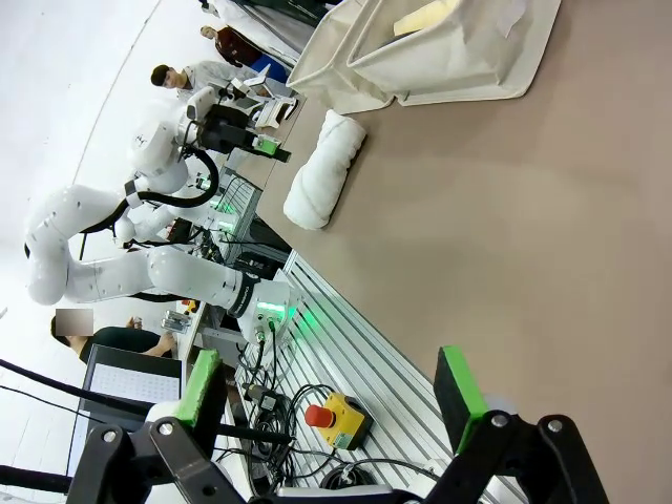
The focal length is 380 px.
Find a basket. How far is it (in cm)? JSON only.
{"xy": [452, 74], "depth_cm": 40.2}
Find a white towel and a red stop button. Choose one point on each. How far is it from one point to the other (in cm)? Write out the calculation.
White towel: pixel (323, 169), depth ~ 64.0 cm
Red stop button: pixel (320, 417), depth ~ 60.2 cm
Difference in the image plane ~ 41.8 cm
Depth difference = 64.0 - 60.2 = 3.8 cm
Straight-line distance = sqrt(difference in the image plane**2 + depth difference**2) = sqrt(41.8**2 + 3.8**2) = 42.0 cm
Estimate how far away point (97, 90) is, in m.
4.10
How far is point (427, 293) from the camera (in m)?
0.41
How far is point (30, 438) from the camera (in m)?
2.49
